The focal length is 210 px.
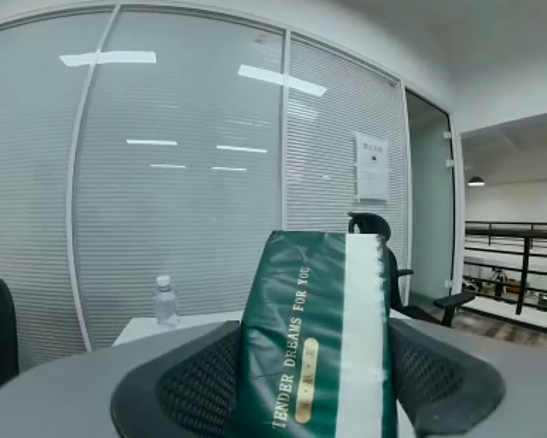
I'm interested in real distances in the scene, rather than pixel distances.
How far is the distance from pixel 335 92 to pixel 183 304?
5.189ft

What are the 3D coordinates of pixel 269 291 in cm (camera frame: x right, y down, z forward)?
(-0.2, 3.4, 9.8)

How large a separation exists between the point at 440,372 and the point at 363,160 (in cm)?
150.0

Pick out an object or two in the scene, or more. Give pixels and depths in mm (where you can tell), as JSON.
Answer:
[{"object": "water bottle", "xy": [165, 302]}, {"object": "tissue pack", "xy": [316, 406], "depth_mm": 60}]

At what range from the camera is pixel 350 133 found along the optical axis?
1.335 m

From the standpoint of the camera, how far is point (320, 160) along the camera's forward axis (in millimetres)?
1265

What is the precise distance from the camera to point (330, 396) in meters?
0.061

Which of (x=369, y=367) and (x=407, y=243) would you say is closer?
(x=369, y=367)

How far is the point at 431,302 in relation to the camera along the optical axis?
75.18 inches

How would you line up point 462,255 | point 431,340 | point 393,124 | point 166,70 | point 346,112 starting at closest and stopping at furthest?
1. point 431,340
2. point 166,70
3. point 346,112
4. point 393,124
5. point 462,255

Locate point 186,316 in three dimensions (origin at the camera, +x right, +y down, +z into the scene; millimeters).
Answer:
(-344, 372, 777)

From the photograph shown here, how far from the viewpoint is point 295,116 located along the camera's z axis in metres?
1.214

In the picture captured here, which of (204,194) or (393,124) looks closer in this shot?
(204,194)

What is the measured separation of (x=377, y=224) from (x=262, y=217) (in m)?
0.594

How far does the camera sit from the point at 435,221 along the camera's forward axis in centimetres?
190.5

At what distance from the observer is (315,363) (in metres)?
0.070

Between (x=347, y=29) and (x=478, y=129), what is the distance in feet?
6.000

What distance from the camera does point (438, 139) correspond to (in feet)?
6.179
